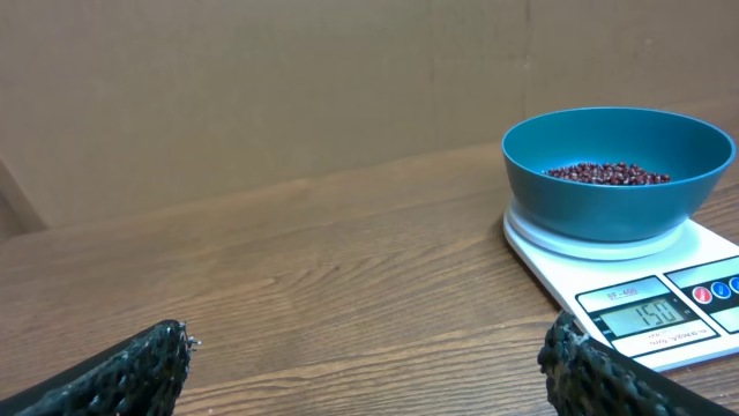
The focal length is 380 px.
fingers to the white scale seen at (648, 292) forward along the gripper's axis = 15.0cm
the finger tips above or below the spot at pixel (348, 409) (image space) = above
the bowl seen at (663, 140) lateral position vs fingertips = 27.1cm to the right
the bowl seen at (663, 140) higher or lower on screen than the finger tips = higher
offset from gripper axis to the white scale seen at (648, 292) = 20.6cm to the right; 10.5cm down
